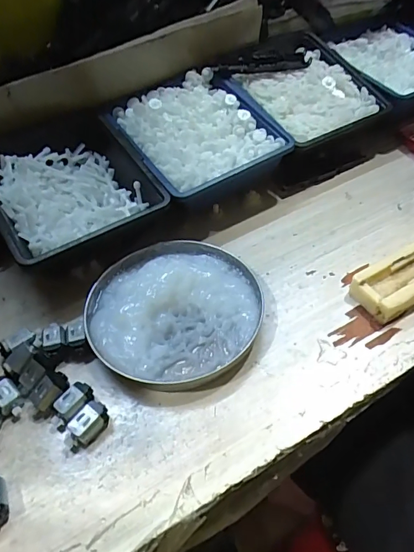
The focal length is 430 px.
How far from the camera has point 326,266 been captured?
40.1 cm

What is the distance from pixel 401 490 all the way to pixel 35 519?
280 mm

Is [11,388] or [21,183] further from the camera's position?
[21,183]

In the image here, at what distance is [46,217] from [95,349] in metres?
0.142

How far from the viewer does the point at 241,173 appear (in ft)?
1.384

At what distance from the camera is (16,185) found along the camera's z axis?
1.341 feet

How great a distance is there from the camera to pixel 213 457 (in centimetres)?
29.2

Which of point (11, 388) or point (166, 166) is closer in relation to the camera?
point (11, 388)

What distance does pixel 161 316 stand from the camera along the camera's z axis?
14.03 inches

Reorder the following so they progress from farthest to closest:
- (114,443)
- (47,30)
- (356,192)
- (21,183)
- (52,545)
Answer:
(47,30)
(356,192)
(21,183)
(114,443)
(52,545)

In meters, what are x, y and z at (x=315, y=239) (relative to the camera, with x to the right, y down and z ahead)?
(0.107, -0.036, 0.425)

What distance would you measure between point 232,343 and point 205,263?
0.079 metres

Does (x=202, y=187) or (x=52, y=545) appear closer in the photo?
(x=52, y=545)

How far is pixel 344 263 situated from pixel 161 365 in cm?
19.3

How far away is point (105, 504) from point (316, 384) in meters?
0.168

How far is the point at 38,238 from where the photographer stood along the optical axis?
15.07 inches

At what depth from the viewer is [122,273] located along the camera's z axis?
0.391 m

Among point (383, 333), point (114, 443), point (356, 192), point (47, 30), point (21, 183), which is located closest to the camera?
point (114, 443)

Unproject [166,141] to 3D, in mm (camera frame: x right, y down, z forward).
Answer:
(-41, -138, 443)

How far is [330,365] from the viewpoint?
1.101 feet

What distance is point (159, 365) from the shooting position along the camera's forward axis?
0.333 meters

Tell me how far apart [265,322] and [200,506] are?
151mm

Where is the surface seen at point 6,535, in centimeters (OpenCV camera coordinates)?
(-12.4, 16.1, 26.7)
